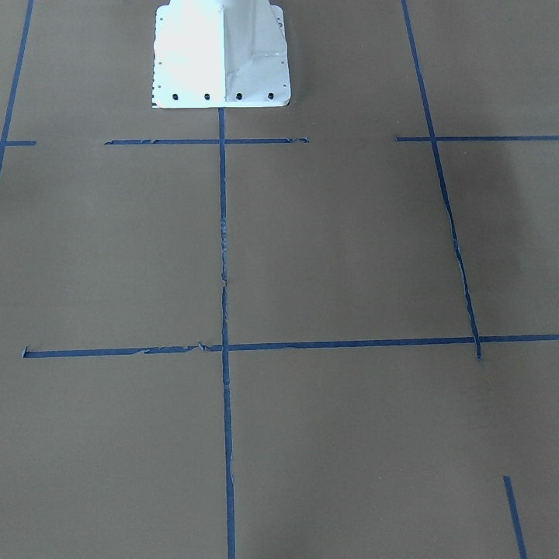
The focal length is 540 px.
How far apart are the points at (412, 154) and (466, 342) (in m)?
0.373
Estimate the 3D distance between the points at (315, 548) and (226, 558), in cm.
12.1
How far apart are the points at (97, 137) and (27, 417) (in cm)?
51.1
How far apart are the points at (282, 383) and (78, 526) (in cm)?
34.2
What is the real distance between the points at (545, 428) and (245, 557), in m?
0.481
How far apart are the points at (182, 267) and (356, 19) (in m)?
0.676
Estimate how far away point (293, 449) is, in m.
0.781
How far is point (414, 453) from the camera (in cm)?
78.2
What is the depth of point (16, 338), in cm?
82.8
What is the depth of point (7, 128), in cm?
98.3
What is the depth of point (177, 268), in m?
0.887
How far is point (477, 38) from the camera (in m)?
1.134
